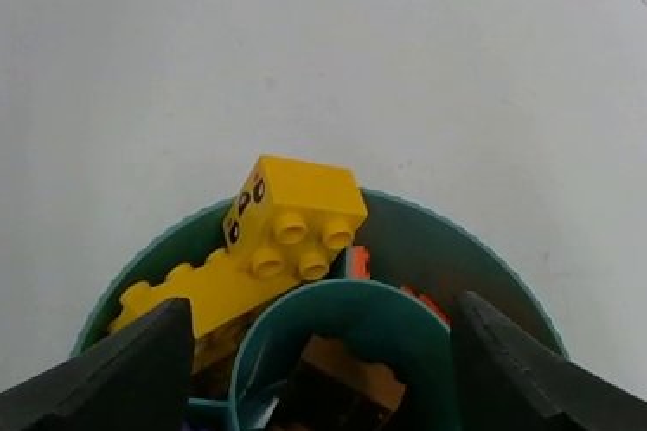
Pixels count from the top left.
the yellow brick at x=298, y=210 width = 0.035 m
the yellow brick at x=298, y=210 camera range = 0.193 m
